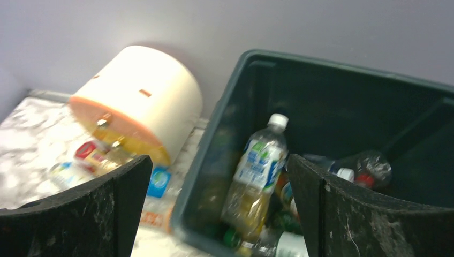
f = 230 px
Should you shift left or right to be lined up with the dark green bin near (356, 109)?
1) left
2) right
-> 2
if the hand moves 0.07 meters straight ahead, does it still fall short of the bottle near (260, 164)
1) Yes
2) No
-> 1
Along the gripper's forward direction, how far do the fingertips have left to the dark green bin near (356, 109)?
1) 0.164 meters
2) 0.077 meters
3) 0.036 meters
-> 1
